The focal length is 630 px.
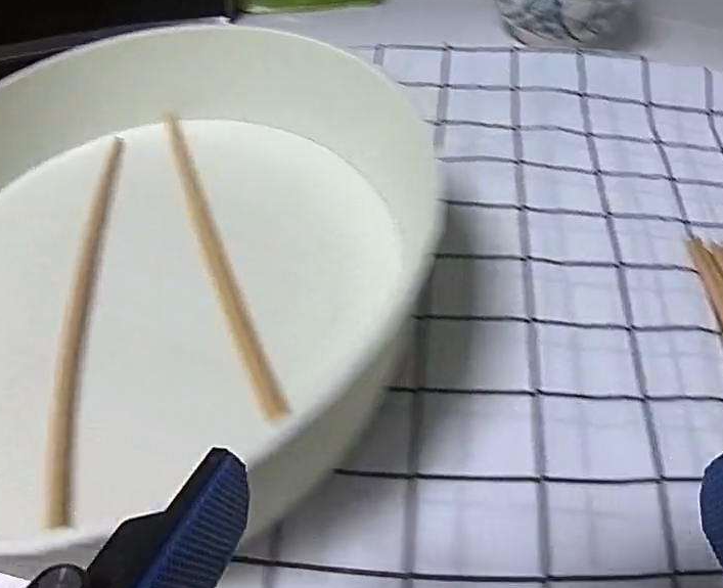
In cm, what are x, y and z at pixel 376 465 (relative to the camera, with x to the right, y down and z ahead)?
(0.5, 6.4, 22.8)

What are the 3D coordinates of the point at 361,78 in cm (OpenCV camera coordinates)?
(-0.2, -9.9, 27.7)

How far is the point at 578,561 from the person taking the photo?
0.636 ft

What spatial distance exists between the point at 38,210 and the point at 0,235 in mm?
26

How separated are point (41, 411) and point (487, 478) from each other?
0.18 m

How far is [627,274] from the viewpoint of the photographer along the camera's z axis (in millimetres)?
284

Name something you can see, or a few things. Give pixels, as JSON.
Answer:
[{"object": "cream basin", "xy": [375, 318]}]

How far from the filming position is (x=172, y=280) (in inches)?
10.51

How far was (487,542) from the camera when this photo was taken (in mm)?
203

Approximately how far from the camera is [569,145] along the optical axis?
35.8 centimetres

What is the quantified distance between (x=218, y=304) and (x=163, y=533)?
173 mm

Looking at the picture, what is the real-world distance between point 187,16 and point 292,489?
0.46m

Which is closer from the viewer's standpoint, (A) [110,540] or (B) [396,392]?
(A) [110,540]

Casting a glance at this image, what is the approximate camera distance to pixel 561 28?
414 mm

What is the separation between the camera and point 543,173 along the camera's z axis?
0.34m

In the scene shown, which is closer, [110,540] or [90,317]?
[110,540]

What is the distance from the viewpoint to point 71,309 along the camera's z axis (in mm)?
259
